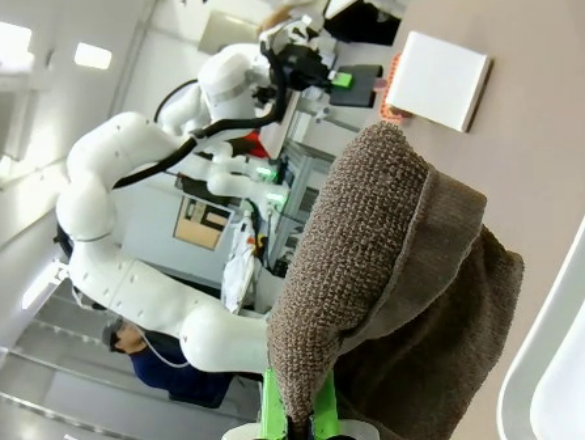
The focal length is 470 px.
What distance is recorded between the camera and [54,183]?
3.95 meters

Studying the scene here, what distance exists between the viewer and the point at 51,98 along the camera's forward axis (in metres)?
3.33

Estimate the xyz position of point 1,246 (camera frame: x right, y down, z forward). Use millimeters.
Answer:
(-2134, 167, 3070)

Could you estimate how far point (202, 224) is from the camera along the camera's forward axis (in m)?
3.14

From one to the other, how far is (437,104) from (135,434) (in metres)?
3.59

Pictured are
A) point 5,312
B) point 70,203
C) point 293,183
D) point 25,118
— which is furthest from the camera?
point 5,312

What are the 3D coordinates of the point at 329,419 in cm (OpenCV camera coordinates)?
(0.9, 4.8, 10.8)

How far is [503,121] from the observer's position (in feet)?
1.67

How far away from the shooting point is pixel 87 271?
0.81 m

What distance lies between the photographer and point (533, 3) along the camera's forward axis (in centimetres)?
49.2

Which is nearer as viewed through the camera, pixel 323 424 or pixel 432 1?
pixel 323 424

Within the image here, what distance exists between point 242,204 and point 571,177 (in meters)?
2.59

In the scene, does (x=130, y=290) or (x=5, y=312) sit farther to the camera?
(x=5, y=312)

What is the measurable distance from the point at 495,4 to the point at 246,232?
2221mm

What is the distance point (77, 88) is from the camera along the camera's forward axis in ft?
12.50

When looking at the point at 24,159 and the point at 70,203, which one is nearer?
the point at 70,203

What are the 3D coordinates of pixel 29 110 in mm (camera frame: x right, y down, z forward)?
(-1862, -807, 2999)

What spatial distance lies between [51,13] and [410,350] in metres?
3.48

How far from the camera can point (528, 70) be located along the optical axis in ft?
1.57

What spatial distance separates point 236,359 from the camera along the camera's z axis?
2.678 feet

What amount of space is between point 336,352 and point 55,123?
4057 mm

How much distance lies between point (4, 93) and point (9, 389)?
7.330 ft

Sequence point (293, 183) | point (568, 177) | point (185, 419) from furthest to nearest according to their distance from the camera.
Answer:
point (185, 419) > point (293, 183) > point (568, 177)
